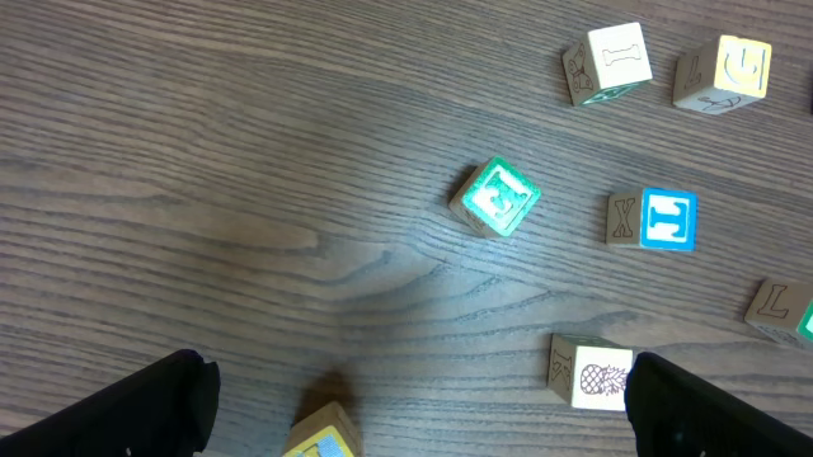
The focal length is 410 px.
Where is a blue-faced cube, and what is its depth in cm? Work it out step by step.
Location: (651, 213)
Edge pixels: (650, 248), (654, 189)
Apparent size = √((654 - 650)² + (248 - 189)²) = 59 px
Real size ≈ 3.1 cm
Distance from the camera = focal length × real size / apparent size = 410 × 3.1 / 59 = 21.5 cm
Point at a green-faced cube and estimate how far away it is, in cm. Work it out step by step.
Location: (498, 196)
Edge pixels: (469, 178), (521, 220)
Apparent size = √((521 - 469)² + (220 - 178)²) = 67 px
Real size ≈ 3.3 cm
Distance from the camera = focal length × real size / apparent size = 410 × 3.3 / 67 = 20.2 cm
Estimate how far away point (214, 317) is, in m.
0.215
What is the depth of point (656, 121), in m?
0.245
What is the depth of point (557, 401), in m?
0.232
